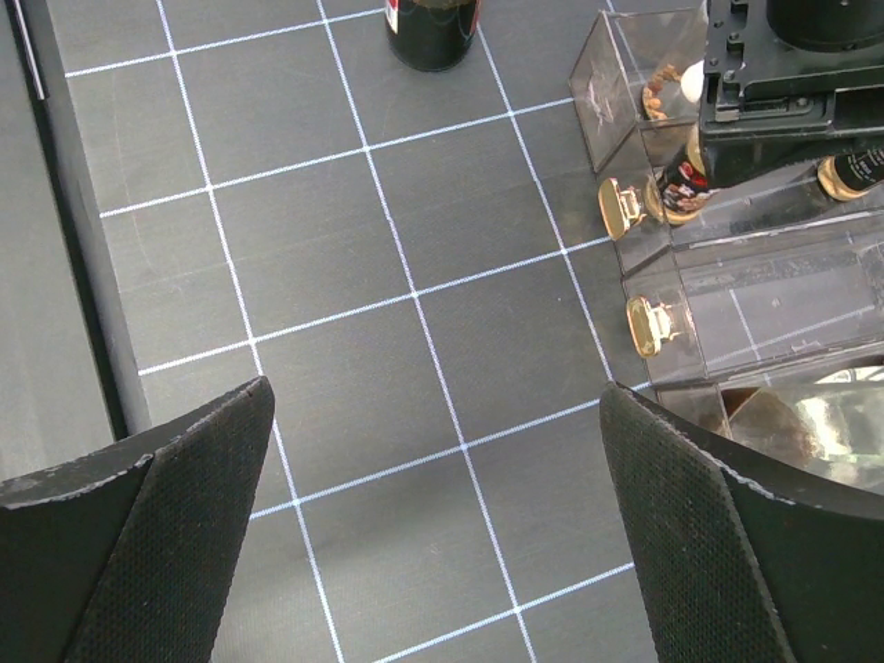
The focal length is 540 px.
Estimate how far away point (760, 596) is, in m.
0.076
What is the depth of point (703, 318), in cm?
37.8
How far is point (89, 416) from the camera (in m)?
0.322
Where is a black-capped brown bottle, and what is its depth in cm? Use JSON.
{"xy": [431, 33], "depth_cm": 35.4}
